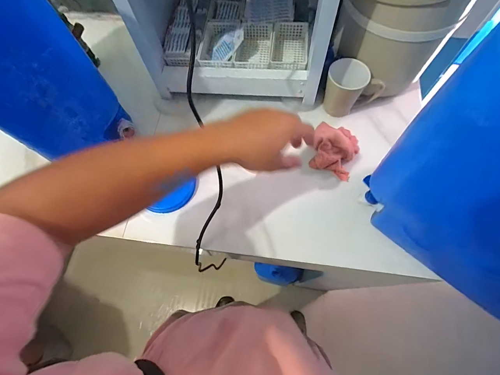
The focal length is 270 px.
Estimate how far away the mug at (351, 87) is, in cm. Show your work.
Endpoints: (325, 86), (385, 86)
Real size ≈ 12.6 cm
Size in pixels = 385 − 325 = 60 px
Depth = focal length × real size / size in pixels = 270 × 12.6 / 60 = 56.7 cm
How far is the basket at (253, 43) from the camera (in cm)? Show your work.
Endpoints: (252, 23), (252, 68)
Real size ≈ 9.9 cm
Size in pixels = 68 − 23 = 45 px
Depth = focal length × real size / size in pixels = 270 × 9.9 / 45 = 59.4 cm
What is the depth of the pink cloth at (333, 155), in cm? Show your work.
Endpoints: (342, 127), (326, 170)
Real size ≈ 9.5 cm
Size in pixels = √((342 − 326)² + (170 − 127)²) = 46 px
Depth = focal length × real size / size in pixels = 270 × 9.5 / 46 = 55.8 cm
